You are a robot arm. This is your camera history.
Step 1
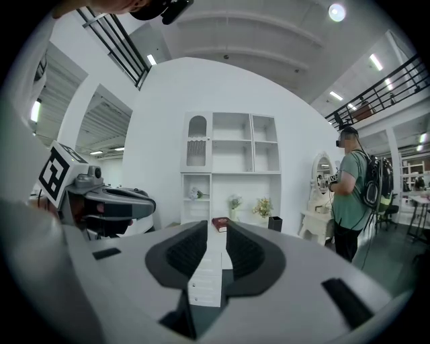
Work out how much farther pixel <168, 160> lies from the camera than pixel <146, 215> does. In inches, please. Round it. 5 inches.
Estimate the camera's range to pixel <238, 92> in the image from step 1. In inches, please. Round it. Roughly 11 inches.
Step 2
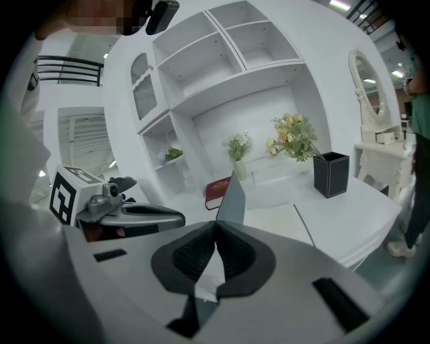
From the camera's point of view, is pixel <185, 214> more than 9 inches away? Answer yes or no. yes
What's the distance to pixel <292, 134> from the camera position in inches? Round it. Roughly 11 inches.
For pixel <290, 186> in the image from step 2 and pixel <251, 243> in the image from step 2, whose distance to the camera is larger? I think pixel <290, 186> in the image from step 2.
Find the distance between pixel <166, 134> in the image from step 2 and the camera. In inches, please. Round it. 28 inches from the camera.
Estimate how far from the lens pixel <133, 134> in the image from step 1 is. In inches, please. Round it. 10 inches from the camera.
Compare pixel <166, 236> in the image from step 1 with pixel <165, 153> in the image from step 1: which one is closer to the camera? Pixel <166, 236> in the image from step 1 is in front.
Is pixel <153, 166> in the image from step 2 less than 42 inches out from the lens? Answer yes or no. yes
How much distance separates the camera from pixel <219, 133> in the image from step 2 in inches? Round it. Roughly 25 inches.
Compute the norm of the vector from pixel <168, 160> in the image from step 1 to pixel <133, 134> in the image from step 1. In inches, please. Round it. 7 inches or so.
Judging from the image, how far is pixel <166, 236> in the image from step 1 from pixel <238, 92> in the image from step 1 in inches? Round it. Just about 16 inches.
